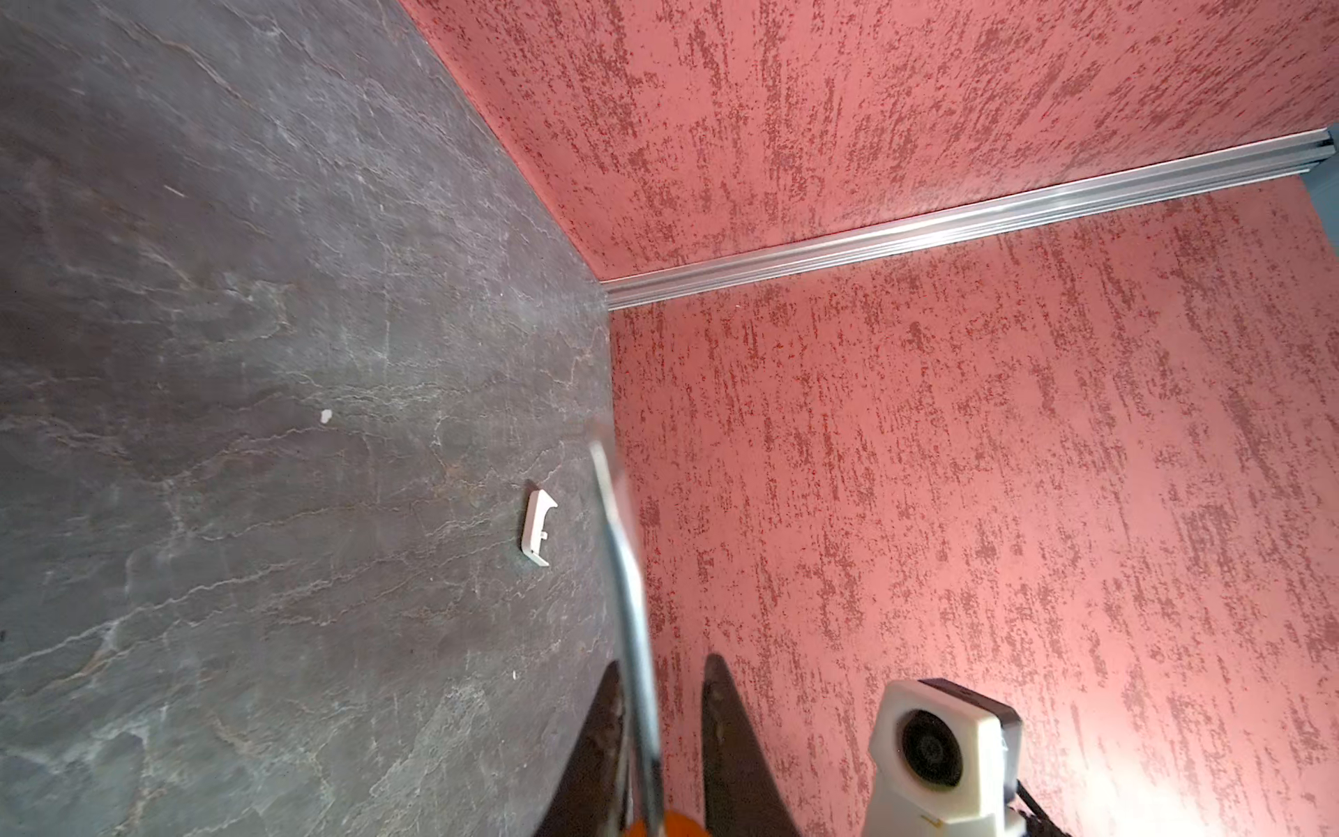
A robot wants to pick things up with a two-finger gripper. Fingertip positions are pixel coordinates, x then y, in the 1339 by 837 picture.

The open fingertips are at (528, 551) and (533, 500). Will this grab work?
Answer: No

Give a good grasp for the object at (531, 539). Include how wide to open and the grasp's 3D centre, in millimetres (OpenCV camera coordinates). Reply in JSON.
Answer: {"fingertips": [[524, 571], [536, 483]], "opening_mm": 73, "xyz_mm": [-116, 89, 410]}

